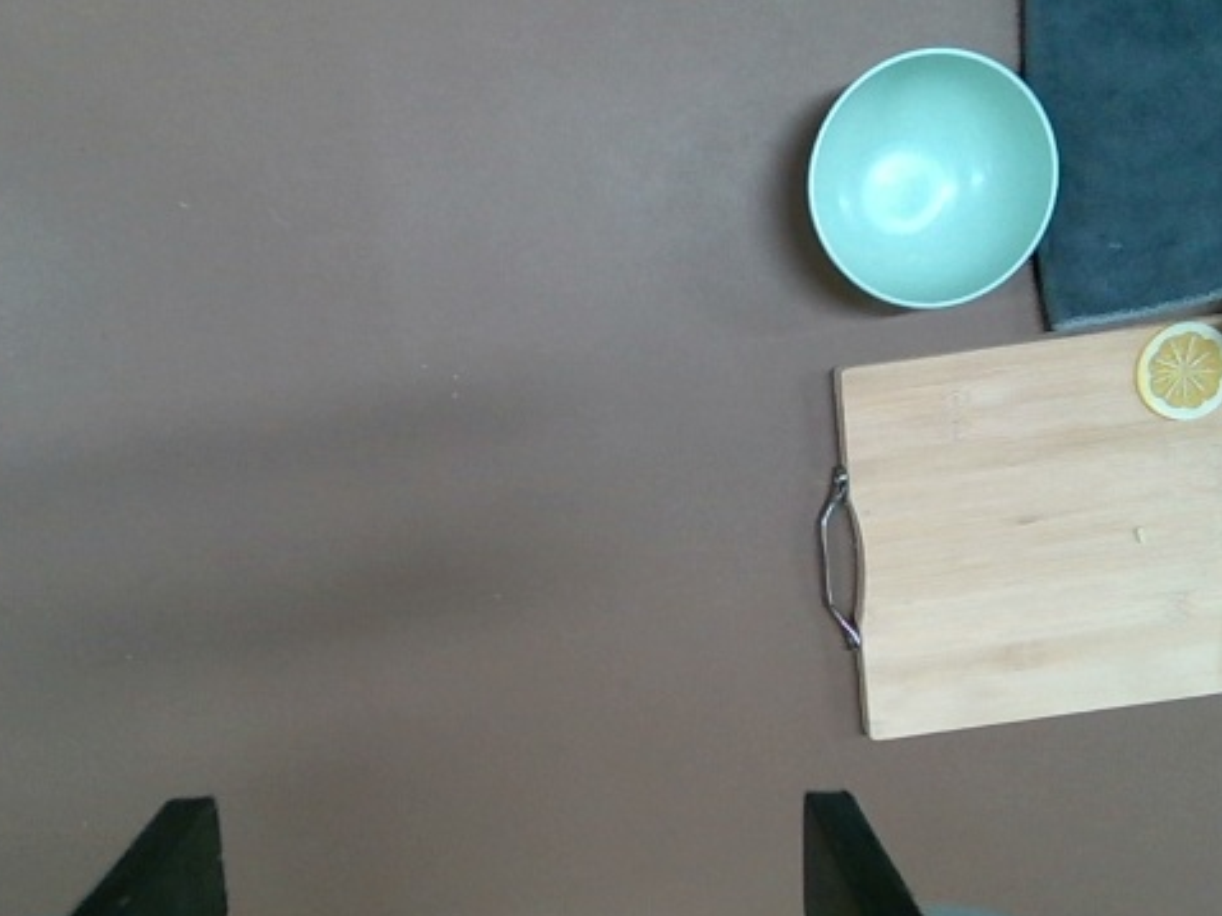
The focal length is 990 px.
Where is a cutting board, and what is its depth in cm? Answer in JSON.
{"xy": [1052, 529], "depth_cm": 59.8}
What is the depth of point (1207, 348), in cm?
57.7
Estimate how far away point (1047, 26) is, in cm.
55.2
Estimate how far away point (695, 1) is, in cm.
54.9
